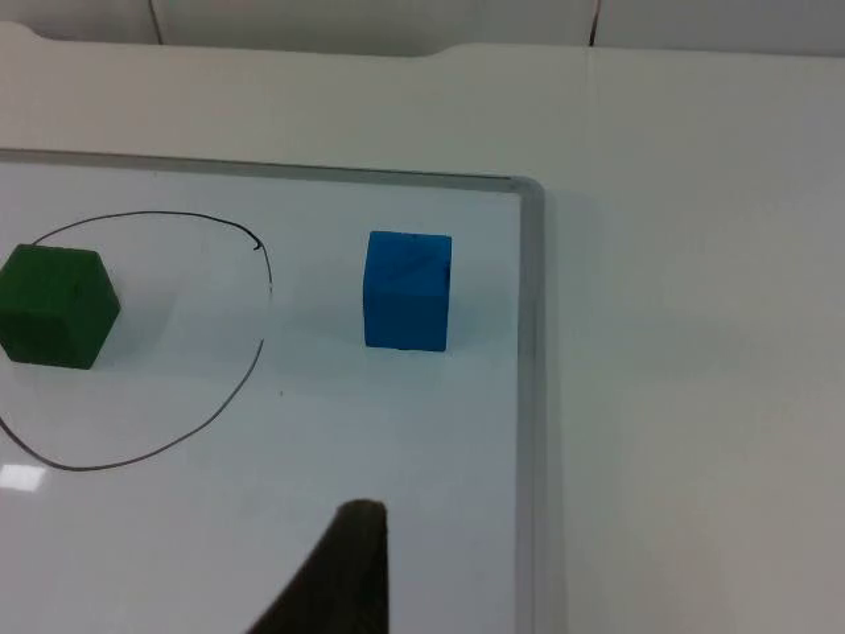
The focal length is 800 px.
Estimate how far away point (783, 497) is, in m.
0.418
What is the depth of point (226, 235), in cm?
54.4
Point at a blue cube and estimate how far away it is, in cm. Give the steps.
Pixel: (409, 264)
Edges: (403, 349), (409, 234)
Span in the image = sqrt((409 - 403)**2 + (349 - 234)**2) = 115 px
Real span ~ 6.8 cm
Distance = focal length * real span / span in the image = 800 * 6.8 / 115 = 47.3 cm
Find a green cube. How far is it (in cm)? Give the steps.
Pixel: (60, 307)
Edges: (53, 364), (63, 249)
Span in the image = sqrt((63 - 53)**2 + (364 - 249)**2) = 115 px
Real span ~ 6.6 cm
Distance = focal length * real span / span in the image = 800 * 6.6 / 115 = 45.9 cm
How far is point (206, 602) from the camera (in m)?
0.377
